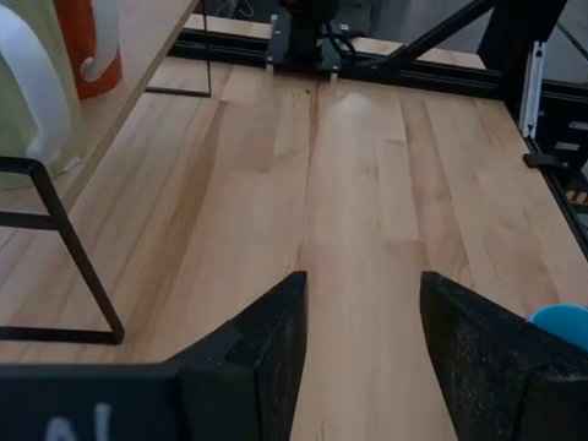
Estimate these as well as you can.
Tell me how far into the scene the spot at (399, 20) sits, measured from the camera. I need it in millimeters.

2199

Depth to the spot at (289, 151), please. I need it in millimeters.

532

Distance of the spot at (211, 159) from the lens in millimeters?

509

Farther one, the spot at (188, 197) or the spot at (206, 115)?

spot at (206, 115)

